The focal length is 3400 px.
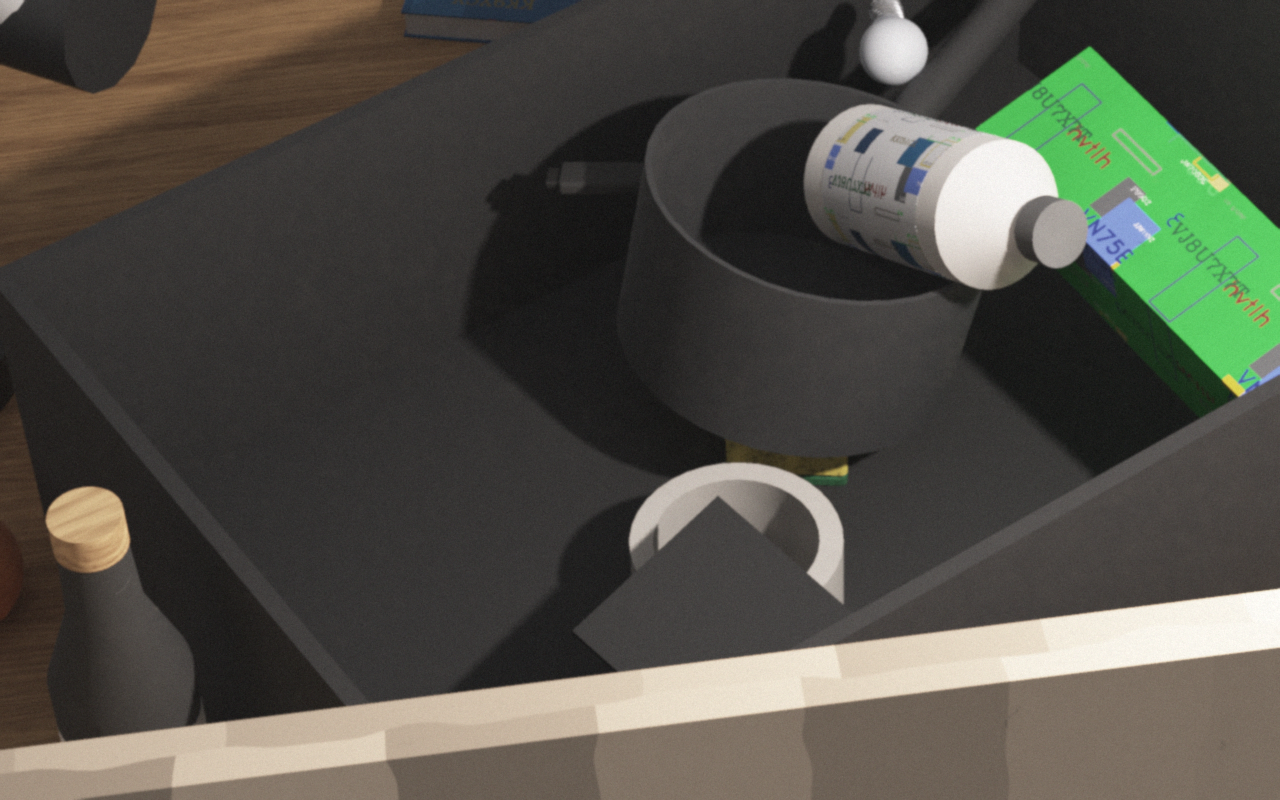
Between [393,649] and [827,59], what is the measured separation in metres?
0.41

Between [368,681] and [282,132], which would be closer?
[368,681]

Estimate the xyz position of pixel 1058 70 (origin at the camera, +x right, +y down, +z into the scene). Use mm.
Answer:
(195, -154, 1586)

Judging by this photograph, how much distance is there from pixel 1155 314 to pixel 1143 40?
272 mm

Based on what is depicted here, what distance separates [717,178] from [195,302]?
0.868 feet

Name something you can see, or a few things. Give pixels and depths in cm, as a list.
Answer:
- pot (762, 225): 169.7 cm
- bottle (112, 632): 135.2 cm

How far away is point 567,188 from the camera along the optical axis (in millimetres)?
1617

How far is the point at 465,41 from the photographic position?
1891 millimetres

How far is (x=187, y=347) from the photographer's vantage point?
160.8cm

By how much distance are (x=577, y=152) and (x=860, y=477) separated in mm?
217

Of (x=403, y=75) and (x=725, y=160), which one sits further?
(x=403, y=75)

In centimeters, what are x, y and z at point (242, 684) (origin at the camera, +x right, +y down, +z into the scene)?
(-17.0, 12.2, 145.2)

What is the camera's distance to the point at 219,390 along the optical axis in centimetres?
163.8

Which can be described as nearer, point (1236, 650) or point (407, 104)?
point (1236, 650)

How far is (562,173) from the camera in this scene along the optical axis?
1623mm

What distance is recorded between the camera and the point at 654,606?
58.45 inches

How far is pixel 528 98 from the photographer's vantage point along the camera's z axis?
1.65 metres

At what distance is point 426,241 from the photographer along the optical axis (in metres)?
1.66
